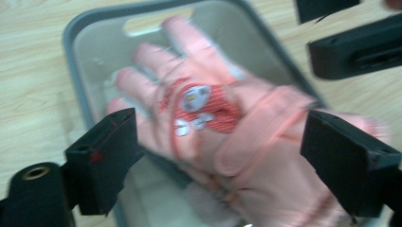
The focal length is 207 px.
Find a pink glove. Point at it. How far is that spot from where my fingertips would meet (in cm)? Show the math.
Where the fingertips would meet: pixel (218, 127), depth ~ 11.4 cm
Pink glove: pixel (223, 123), depth ~ 14.3 cm
Ahead = object depth - fingertip depth = 14.3 - 11.4 = 2.9 cm
Right of the fingertips ~ 0.6 cm
Down from the fingertips ~ -0.1 cm
Straight-line distance = sqrt(ahead**2 + right**2 + down**2) = sqrt(2.9**2 + 0.6**2 + (-0.1)**2) = 3.0 cm
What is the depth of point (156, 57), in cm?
17.1
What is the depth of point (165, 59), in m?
0.166
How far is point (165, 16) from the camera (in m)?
0.234
